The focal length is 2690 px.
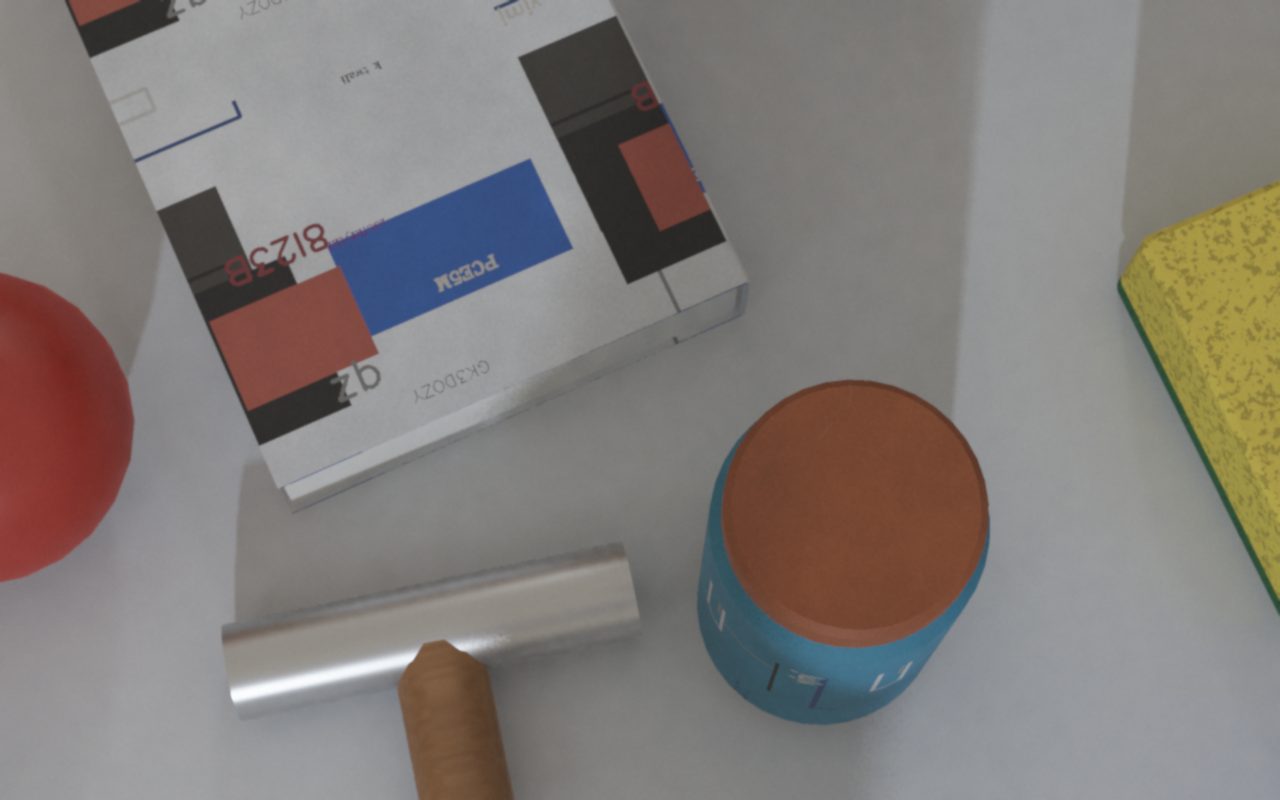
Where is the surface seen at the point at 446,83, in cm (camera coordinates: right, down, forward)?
(-5.4, -8.8, 74.8)

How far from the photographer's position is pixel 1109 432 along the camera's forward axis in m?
0.76

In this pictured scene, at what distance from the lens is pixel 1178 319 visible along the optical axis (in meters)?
0.72

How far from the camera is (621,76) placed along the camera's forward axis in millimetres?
749

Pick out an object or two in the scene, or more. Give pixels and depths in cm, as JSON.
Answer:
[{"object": "jar", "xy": [840, 550], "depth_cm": 61.4}]

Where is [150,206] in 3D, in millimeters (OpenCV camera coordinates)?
(-140, -55, 772)

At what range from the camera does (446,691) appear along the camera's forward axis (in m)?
0.71

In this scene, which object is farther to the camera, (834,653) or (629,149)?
(629,149)

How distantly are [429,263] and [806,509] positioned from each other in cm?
16.4

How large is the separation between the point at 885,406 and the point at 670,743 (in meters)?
0.15

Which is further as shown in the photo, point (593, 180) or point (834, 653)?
point (593, 180)

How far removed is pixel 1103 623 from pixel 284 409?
0.23m

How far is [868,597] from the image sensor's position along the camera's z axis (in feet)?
2.00

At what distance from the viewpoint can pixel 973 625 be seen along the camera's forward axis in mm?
743

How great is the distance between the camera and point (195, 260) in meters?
0.73

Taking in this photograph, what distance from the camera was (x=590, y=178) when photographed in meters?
0.74

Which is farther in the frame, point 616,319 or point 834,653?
point 616,319

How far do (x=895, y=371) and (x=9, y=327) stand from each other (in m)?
0.24
